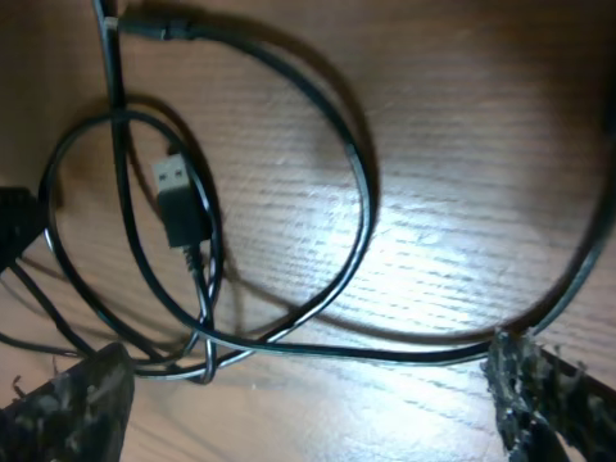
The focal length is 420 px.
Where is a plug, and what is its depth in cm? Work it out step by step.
Pixel: (188, 225)
Edges: (167, 157), (192, 245)
Span in pixels = √((192 - 167)² + (245 - 157)²) = 91 px
Real span ≈ 3.4 cm
Distance = focal length × real span / span in pixels = 420 × 3.4 / 91 = 15.7 cm
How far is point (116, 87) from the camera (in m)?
0.150
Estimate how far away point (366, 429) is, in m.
0.171
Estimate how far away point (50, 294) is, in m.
0.223
